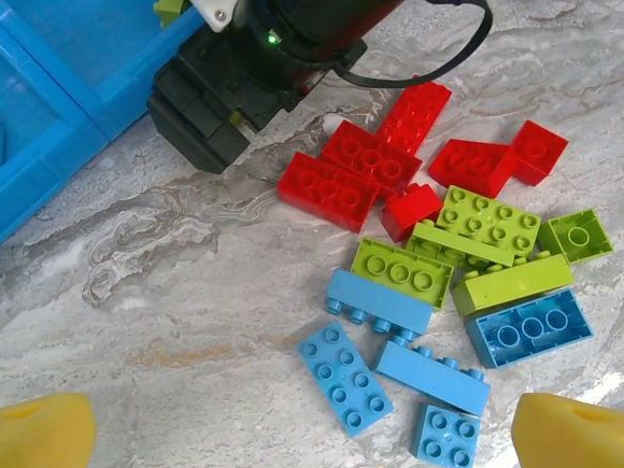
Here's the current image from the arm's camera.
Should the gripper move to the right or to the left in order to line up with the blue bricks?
right
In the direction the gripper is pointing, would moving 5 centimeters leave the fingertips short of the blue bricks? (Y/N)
Y.
